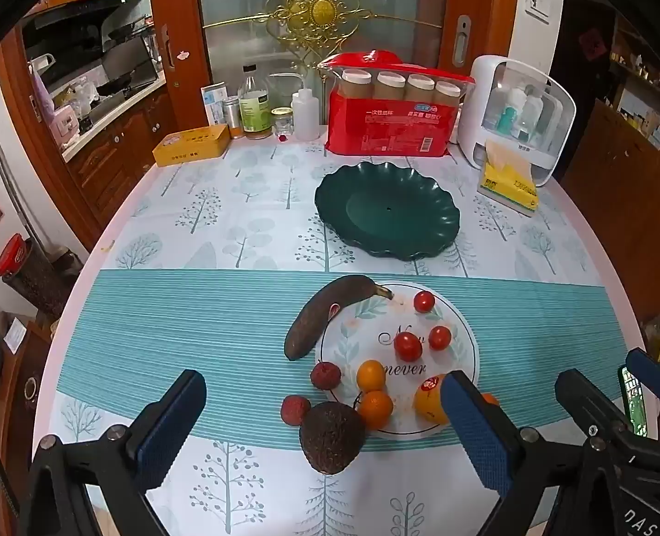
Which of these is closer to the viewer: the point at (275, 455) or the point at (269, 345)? The point at (275, 455), it seems.
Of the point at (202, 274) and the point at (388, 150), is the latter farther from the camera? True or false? True
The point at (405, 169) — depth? Roughly 517 millimetres from the viewpoint.
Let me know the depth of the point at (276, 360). I'd say 305 millimetres.
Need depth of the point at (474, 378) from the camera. The camera is 293 millimetres from the point at (474, 378).
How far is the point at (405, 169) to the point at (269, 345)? The distance is about 410 millimetres.
